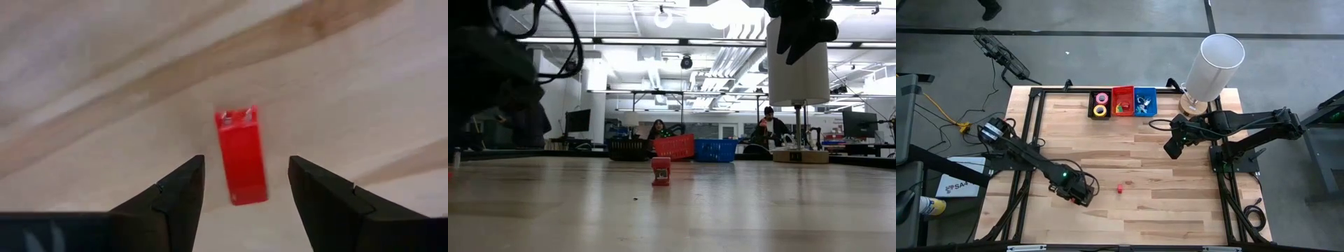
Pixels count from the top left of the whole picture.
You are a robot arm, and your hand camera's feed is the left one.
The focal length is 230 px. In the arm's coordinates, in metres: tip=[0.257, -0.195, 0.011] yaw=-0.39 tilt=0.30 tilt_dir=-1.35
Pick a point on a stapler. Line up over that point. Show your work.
Stapler: pixel (241, 155)
Where the gripper would land: (246, 167)
Offset right in the image ≈ -0.005 m
Offset up in the image ≈ 0.014 m
Image right, in the arm's axes = (cos(yaw), sin(yaw)) = (cos(-0.39), sin(-0.39)) = (0.925, -0.380)
Image up, in the arm's axes = (-sin(yaw), cos(yaw)) = (0.380, 0.925)
Move = offset right · image right + offset up · image up = -0.005 · (0.925, -0.380) + 0.014 · (0.380, 0.925) = (0.001, 0.015) m
New position = tip + move = (0.257, -0.195) + (0.001, 0.015) = (0.258, -0.180) m
Distance to move = √(0.001² + 0.015²) = 0.015 m
Lined up before moving (within 0.02 m)? 0.015 < 0.02, so yes
